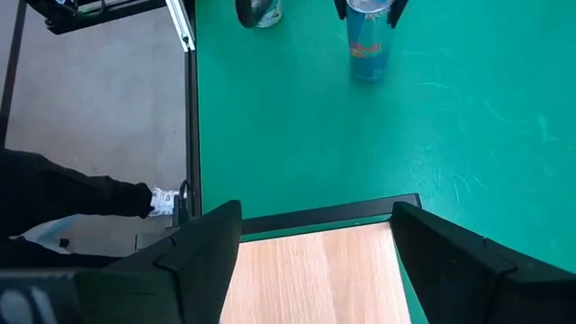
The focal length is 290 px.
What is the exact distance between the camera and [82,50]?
1.691m

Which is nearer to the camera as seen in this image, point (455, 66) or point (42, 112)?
point (455, 66)

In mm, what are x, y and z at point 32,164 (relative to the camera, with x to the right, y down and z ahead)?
(-680, 1, 758)

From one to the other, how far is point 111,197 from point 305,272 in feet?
3.229

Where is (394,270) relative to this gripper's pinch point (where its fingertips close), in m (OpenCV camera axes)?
(0.096, 0.090, 0.186)

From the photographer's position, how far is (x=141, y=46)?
1617 millimetres

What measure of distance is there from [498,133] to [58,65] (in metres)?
2.174

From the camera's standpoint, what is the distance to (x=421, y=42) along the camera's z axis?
0.414 meters

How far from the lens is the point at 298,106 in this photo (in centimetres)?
41.4

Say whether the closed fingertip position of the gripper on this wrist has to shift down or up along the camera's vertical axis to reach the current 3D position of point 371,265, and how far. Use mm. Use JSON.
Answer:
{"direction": "down", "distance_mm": 87}

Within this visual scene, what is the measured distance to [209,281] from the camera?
0.246ft

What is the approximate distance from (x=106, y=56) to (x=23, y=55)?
0.608 meters

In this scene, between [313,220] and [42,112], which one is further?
[42,112]

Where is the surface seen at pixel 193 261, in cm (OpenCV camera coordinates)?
(-2.2, 2.2, 6.5)

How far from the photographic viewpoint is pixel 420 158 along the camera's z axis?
36.7 cm

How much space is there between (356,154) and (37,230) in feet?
4.828

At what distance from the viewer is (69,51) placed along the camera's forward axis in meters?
1.709

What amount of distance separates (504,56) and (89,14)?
0.678 m

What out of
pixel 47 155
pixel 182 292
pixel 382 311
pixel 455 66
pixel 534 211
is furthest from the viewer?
pixel 47 155

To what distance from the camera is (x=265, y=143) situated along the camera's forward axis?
40.5 cm

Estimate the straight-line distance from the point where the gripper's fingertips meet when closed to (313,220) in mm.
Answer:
82

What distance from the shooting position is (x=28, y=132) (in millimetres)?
1575

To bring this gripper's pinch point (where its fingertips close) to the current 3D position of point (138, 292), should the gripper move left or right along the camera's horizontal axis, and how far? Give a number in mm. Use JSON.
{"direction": "left", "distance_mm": 35}

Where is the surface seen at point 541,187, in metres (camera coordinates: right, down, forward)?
(0.292, 0.028, 0.334)

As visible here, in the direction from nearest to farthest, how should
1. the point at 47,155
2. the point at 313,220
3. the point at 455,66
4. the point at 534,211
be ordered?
the point at 313,220
the point at 534,211
the point at 455,66
the point at 47,155

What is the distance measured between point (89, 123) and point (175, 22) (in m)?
1.373
